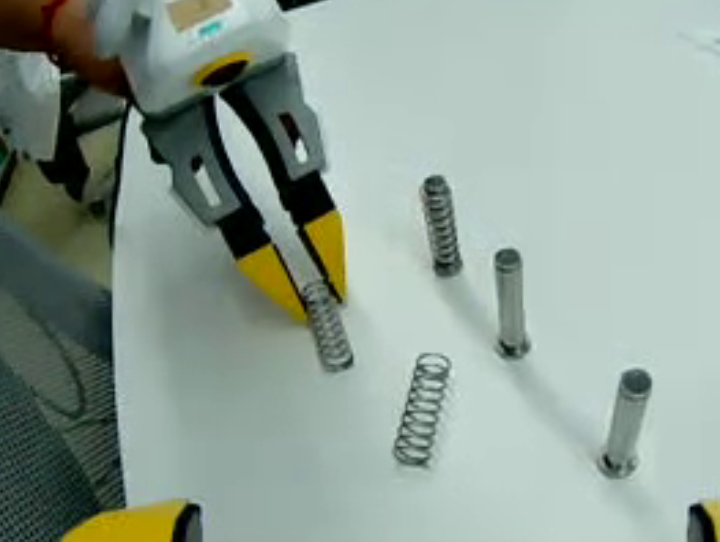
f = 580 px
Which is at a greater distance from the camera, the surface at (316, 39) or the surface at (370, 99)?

Farther: the surface at (316, 39)

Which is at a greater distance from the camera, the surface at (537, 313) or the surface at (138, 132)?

Farther: the surface at (138, 132)

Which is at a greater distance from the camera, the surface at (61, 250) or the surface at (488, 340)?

Farther: the surface at (61, 250)

